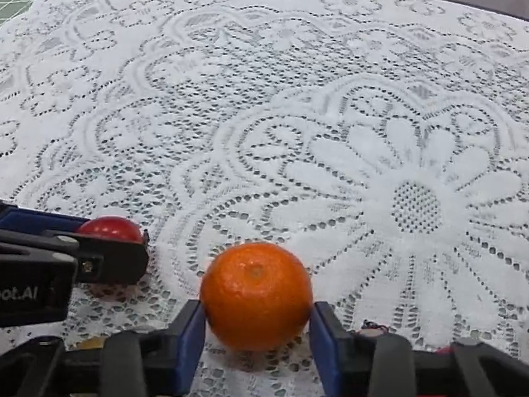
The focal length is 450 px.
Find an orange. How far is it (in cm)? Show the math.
Location: (257, 289)
Edge pixels: (240, 244), (275, 348)
Apparent size = √((275 - 240)² + (348 - 244)²) = 110 px
Physical size ≈ 3.8 cm
Depth = focal length · physical size / apparent size = 450 · 3.8 / 110 = 15.5 cm
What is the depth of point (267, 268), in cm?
14.9
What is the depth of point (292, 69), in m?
0.323
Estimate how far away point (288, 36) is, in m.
0.360
